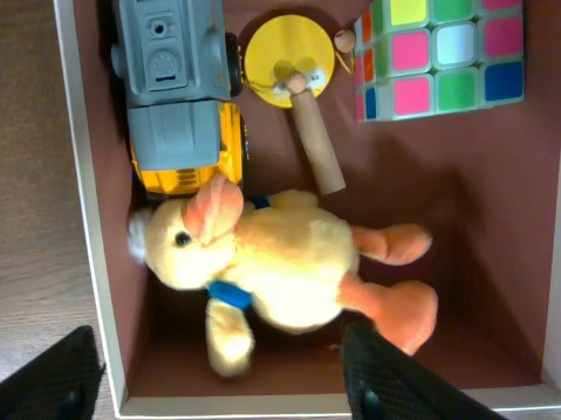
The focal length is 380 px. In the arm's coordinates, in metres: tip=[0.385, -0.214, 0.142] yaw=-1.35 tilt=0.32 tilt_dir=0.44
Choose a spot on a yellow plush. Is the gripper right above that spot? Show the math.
Yellow plush: pixel (282, 249)
Going straight down, the gripper lands at: (237, 248)
Offset right in the picture ≈ 0.023 m
Offset up in the picture ≈ 0.000 m
Picture right, in the arm's axes = (cos(yaw), sin(yaw)) = (cos(-1.35), sin(-1.35)) = (0.219, -0.976)
Picture up, in the arm's axes = (-sin(yaw), cos(yaw)) = (0.976, 0.219)
Move = offset right · picture right + offset up · picture up = 0.023 · (0.219, -0.976) + 0.000 · (0.976, 0.219) = (0.005, -0.022) m
Target = tip + move = (0.385, -0.214) + (0.005, -0.022) = (0.390, -0.236) m
Length of the move = √(0.005² + (-0.022)²) = 0.023 m
Lined up (within 0.02 m)? 0.023 ≥ 0.02, so no
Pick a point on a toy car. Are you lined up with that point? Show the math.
Toy car: pixel (175, 52)
Going straight down, the gripper lands at: (237, 248)
Offset right in the picture ≈ -0.027 m
Offset up in the picture ≈ 0.090 m
Picture right, in the arm's axes = (cos(yaw), sin(yaw)) = (cos(-1.35), sin(-1.35)) = (0.219, -0.976)
Picture up, in the arm's axes = (-sin(yaw), cos(yaw)) = (0.976, 0.219)
Move = offset right · picture right + offset up · picture up = -0.027 · (0.219, -0.976) + 0.090 · (0.976, 0.219) = (0.082, 0.046) m
Target = tip + move = (0.385, -0.214) + (0.082, 0.046) = (0.467, -0.168) m
Length of the move = √(0.082² + 0.046²) = 0.094 m
Lined up (within 0.02 m)? 0.094 ≥ 0.02, so no
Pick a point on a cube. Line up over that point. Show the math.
Cube: pixel (453, 35)
Going straight down, the gripper lands at: (237, 248)
Offset right in the picture ≈ 0.093 m
Offset up in the picture ≈ 0.099 m
Picture right, in the arm's axes = (cos(yaw), sin(yaw)) = (cos(-1.35), sin(-1.35)) = (0.219, -0.976)
Picture up, in the arm's axes = (-sin(yaw), cos(yaw)) = (0.976, 0.219)
Move = offset right · picture right + offset up · picture up = 0.093 · (0.219, -0.976) + 0.099 · (0.976, 0.219) = (0.117, -0.069) m
Target = tip + move = (0.385, -0.214) + (0.117, -0.069) = (0.502, -0.283) m
Length of the move = √(0.117² + (-0.069)²) = 0.136 m
Lined up already (within 0.02 m)? 0.136 ≥ 0.02, so no
